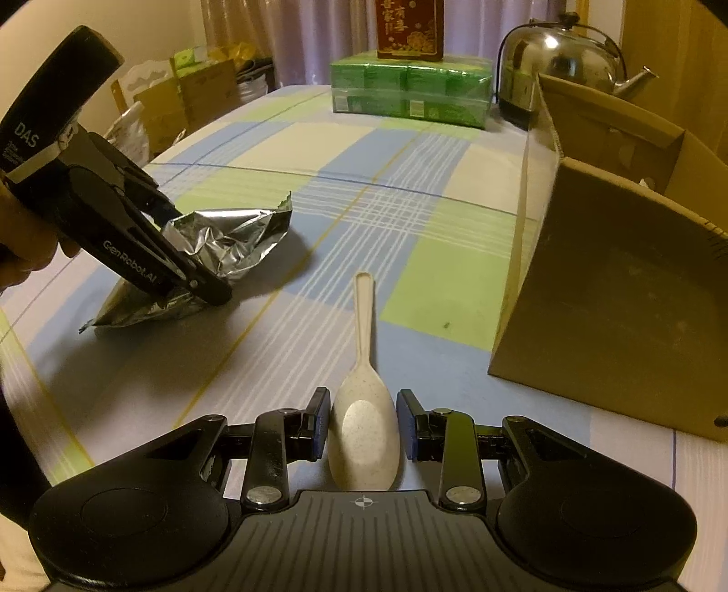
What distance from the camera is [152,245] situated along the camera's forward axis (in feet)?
0.49

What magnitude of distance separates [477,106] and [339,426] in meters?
0.49

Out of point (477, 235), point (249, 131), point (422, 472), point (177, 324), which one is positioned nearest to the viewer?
point (422, 472)

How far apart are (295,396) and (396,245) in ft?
0.47

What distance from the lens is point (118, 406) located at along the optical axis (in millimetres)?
175

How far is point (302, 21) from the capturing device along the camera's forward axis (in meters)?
1.06

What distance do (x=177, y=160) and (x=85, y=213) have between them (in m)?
0.41

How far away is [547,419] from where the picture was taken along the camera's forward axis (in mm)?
163

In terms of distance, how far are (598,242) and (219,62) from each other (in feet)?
4.66

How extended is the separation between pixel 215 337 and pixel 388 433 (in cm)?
13.8

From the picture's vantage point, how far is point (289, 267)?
25.3 cm

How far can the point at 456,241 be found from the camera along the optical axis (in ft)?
0.88

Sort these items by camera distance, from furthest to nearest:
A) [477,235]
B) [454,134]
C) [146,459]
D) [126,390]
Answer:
[454,134] > [477,235] > [126,390] > [146,459]

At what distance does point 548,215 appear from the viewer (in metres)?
0.11

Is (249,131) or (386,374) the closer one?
(386,374)

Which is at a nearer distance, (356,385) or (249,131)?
(356,385)

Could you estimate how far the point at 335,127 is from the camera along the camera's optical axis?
1.513ft

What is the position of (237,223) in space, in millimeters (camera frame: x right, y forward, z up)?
(-86, 221, 62)

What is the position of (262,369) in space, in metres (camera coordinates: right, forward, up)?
(-0.058, 0.194, -0.034)

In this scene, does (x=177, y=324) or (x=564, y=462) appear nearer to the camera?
(x=564, y=462)

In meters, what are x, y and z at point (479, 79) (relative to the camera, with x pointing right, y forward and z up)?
(0.172, 0.389, 0.339)

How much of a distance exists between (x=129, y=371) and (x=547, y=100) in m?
0.48

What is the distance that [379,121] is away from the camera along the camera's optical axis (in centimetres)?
47.0
